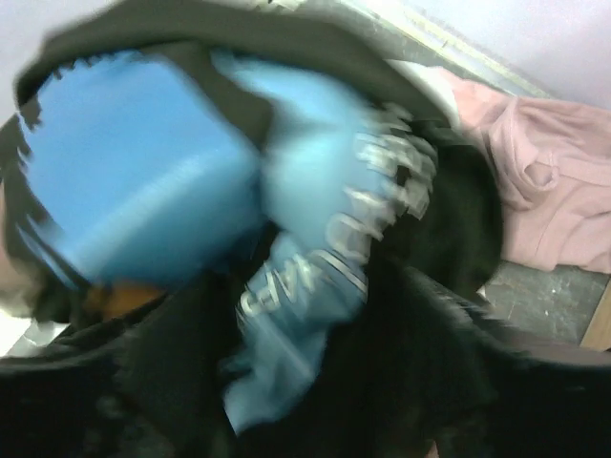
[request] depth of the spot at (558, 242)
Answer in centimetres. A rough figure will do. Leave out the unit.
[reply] 36
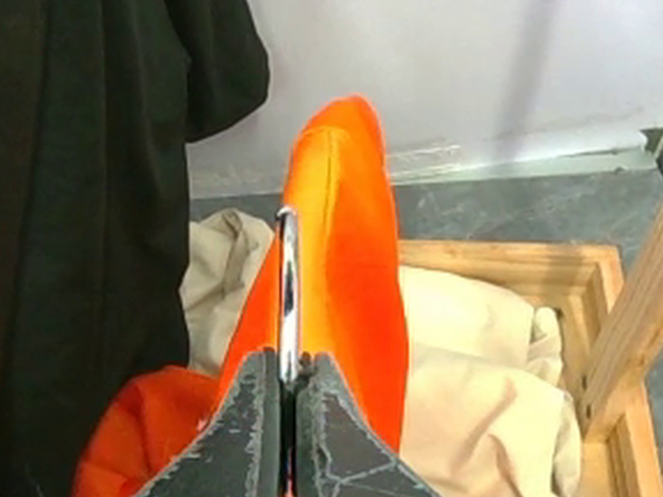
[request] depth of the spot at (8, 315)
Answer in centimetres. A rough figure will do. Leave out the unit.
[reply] 40
